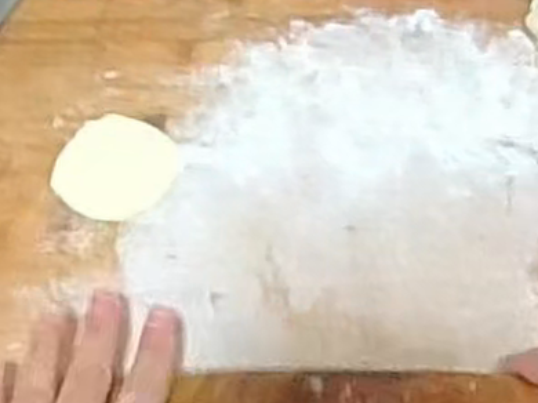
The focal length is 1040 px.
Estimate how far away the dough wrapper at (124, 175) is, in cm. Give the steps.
Opposite edges: (152, 124), (81, 216)
Real span ≈ 6.0 cm
Apparent span = √((152 − 81)² + (216 − 124)²) = 116 px
Depth = focal length × real span / apparent span = 1040 × 6.0 / 116 = 53.8 cm
